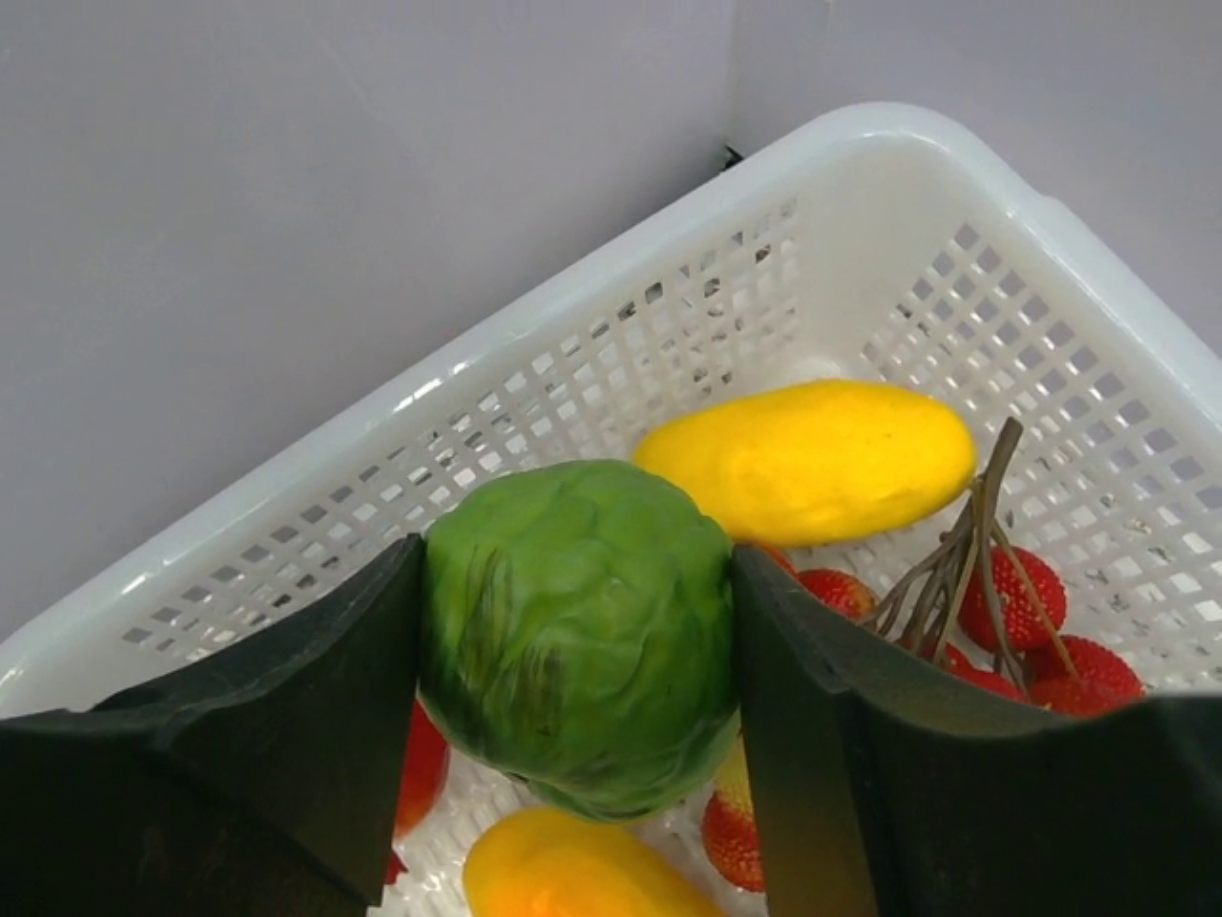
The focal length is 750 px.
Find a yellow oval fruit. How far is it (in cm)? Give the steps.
Location: (829, 459)
Edges: (790, 386), (821, 544)
Span in pixels = sqrt((821 - 790)^2 + (544 - 386)^2) = 161 px
Physical span: about 5.5 cm
Distance = focal length * physical span / span in pixels = 750 * 5.5 / 161 = 25.6 cm
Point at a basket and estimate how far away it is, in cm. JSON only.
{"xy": [871, 247], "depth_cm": 25.8}
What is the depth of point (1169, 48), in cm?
18.4
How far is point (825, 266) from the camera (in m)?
0.27
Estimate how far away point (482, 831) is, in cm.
27.9
